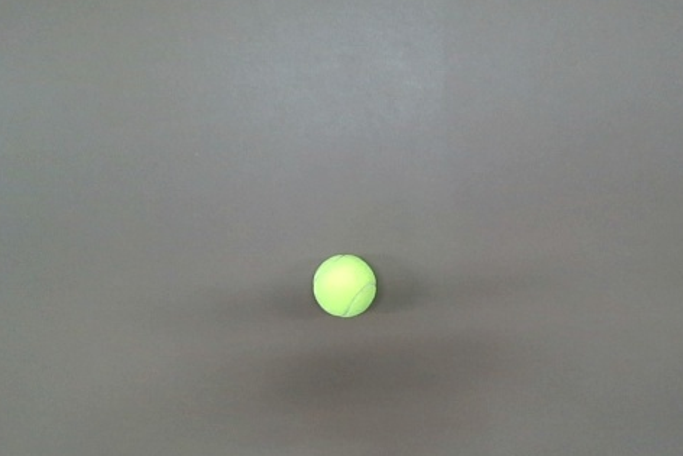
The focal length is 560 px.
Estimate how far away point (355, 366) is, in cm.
64.1
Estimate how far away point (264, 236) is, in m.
0.612
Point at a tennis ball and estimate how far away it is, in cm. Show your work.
Location: (343, 280)
Edges: (313, 285), (375, 285)
Size in pixels = 375 - 313 = 62 px
True size: about 6.5 cm
Distance from the camera = focal length * true size / size in pixels = 560 * 6.5 / 62 = 58.7 cm
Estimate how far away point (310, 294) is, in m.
0.625
